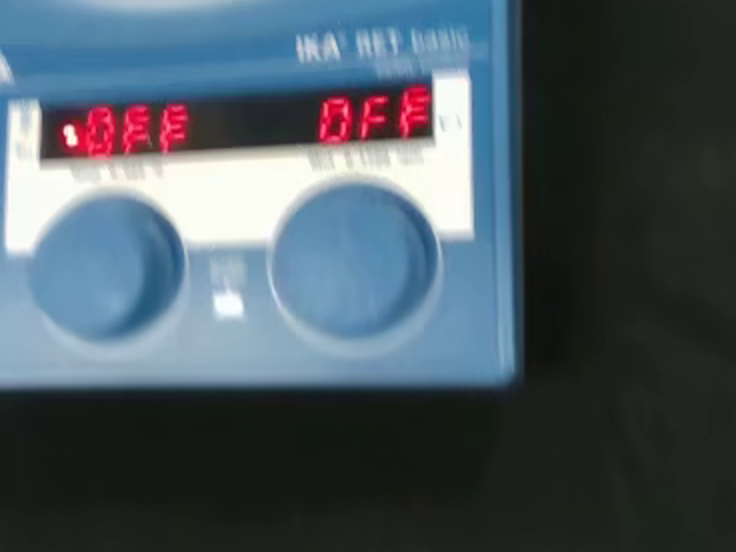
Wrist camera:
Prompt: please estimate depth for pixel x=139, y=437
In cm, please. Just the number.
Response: 32.6

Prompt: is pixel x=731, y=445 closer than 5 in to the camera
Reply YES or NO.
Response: NO

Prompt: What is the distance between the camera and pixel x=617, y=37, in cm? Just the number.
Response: 34.7

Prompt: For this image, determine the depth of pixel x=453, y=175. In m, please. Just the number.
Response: 0.287

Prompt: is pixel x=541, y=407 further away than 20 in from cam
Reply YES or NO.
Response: NO

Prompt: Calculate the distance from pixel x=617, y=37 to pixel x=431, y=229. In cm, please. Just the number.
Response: 10.3

